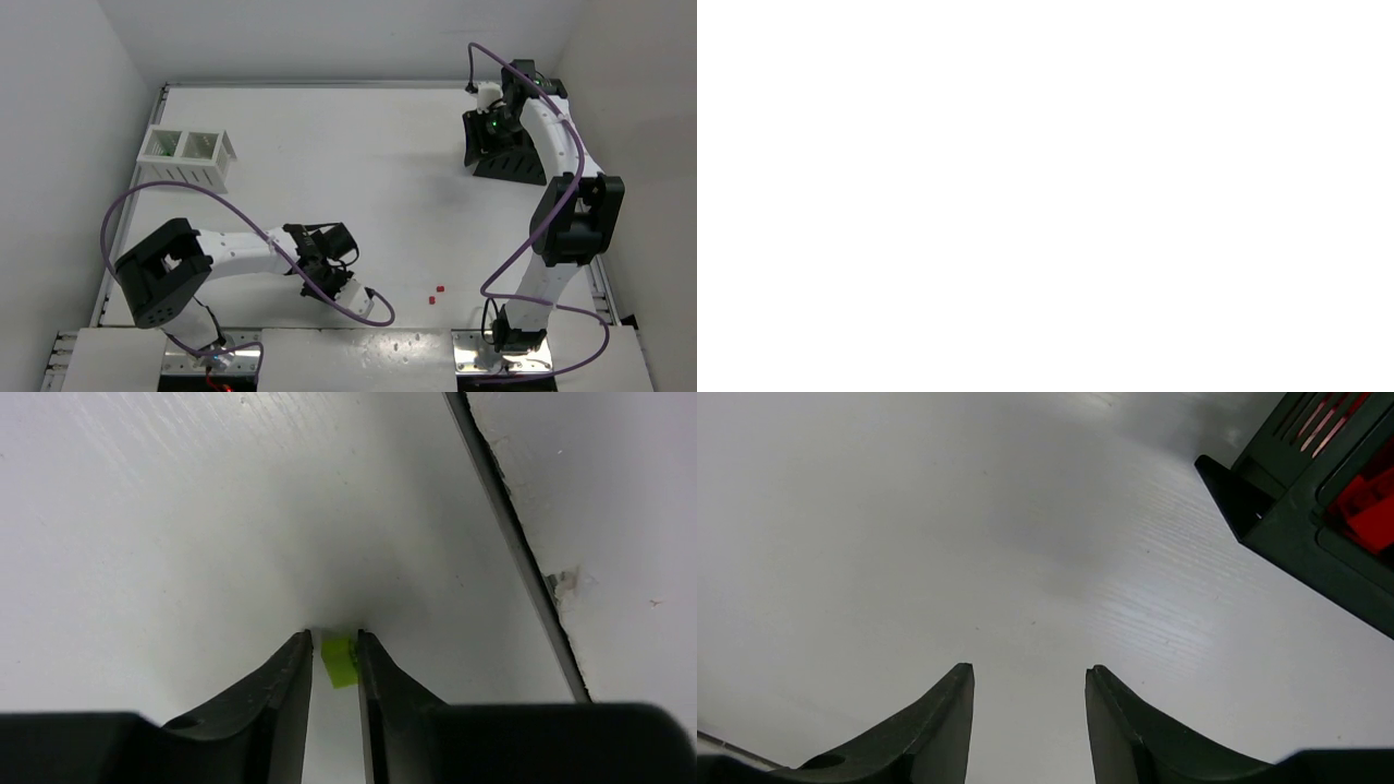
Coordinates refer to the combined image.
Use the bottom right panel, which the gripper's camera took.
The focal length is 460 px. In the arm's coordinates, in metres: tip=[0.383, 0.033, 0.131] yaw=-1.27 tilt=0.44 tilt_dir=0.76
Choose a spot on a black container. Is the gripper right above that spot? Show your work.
Black container: pixel (1308, 519)
Going straight down, the gripper lands at: (1079, 535)
Offset right in the picture: about 0.077 m
Offset up in the picture: about 0.050 m
Picture right, in the arm's axes = (cos(yaw), sin(yaw)) = (cos(-1.27), sin(-1.27)) = (0.296, -0.955)
Picture up, in the arm's axes = (-sin(yaw), cos(yaw)) = (0.955, 0.296)
Move = offset right * picture right + offset up * picture up = 0.077 * (0.296, -0.955) + 0.050 * (0.955, 0.296) = (0.071, -0.059) m
Goal = tip + move = (0.383, 0.033) + (0.071, -0.059) = (0.454, -0.026) m
Length of the move = sqrt(0.071^2 + (-0.059)^2) = 0.092 m
Lined up (within 0.02 m)? 0.092 >= 0.02, so no
